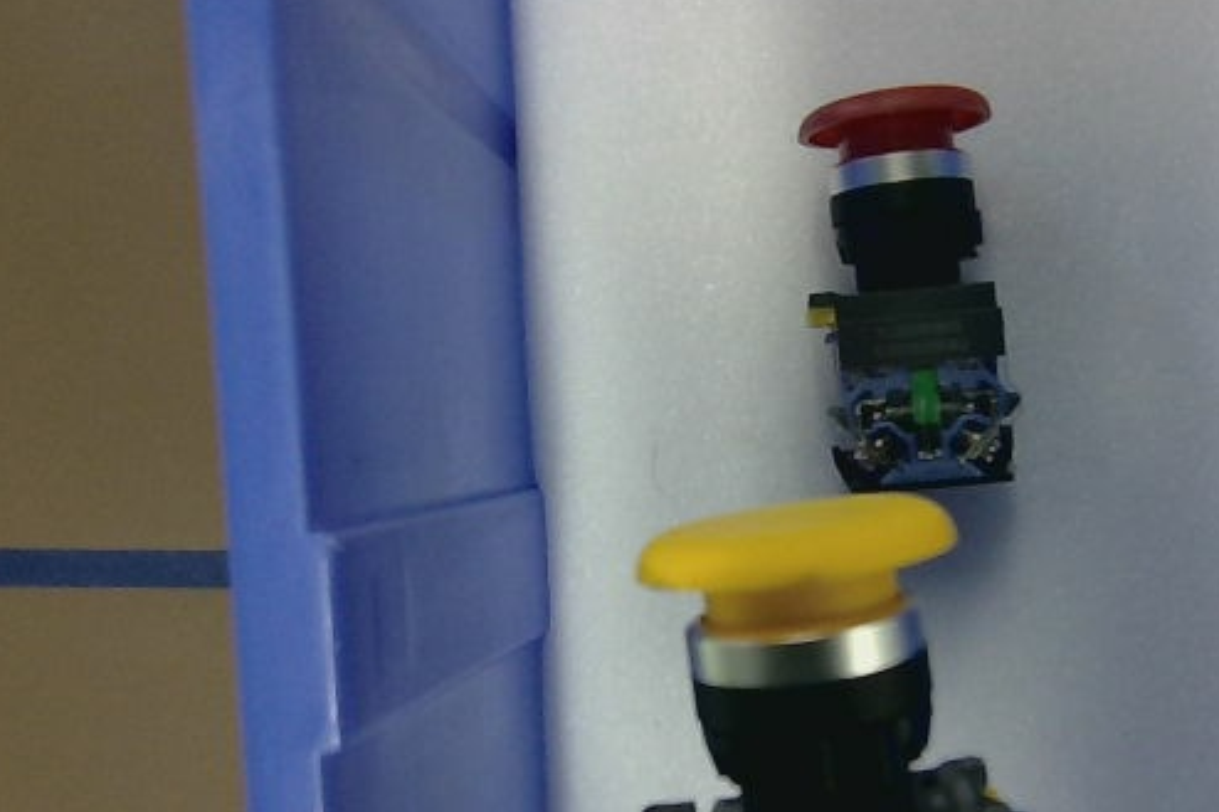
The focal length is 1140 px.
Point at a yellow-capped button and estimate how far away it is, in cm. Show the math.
Position in the image: (800, 568)
Edge pixels: (653, 586), (950, 549)
Apparent size = √((950 - 653)² + (586 - 549)²) = 299 px
Actual size ≈ 3.7 cm
Distance = focal length · actual size / apparent size = 1140 · 3.7 / 299 = 14.1 cm
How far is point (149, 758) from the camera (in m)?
0.294
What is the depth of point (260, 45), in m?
0.149
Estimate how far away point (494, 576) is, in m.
0.222
